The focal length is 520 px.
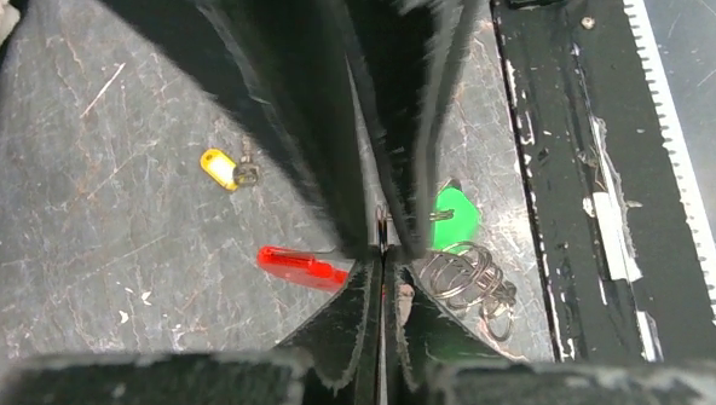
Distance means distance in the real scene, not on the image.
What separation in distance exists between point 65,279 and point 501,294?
0.380 metres

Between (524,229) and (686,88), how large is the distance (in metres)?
0.181

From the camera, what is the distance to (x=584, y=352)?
0.376m

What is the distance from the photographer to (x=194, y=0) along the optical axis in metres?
0.071

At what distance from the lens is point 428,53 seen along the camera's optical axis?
0.074 metres

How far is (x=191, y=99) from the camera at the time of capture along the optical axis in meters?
0.510

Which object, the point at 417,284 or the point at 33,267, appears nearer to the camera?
the point at 417,284

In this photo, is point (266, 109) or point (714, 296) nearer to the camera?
point (266, 109)

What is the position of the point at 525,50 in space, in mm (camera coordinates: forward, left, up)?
(454, -150, 136)

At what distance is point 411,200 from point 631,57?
0.413 metres

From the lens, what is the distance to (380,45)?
74 millimetres

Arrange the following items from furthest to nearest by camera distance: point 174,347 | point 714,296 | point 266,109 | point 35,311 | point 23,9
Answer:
point 23,9 → point 35,311 → point 174,347 → point 714,296 → point 266,109

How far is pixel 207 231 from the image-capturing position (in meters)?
0.467

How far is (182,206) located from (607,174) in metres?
0.366

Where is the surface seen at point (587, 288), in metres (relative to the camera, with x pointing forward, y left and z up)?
(0.388, -0.175, -0.065)

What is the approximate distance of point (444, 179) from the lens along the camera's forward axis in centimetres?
43.6

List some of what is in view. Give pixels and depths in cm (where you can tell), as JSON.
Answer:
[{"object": "yellow-headed key", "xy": [219, 168], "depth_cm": 47.6}, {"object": "green-headed key", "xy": [458, 219], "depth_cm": 42.2}, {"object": "red tag", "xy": [300, 265]}]

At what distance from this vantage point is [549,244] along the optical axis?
40.4 centimetres
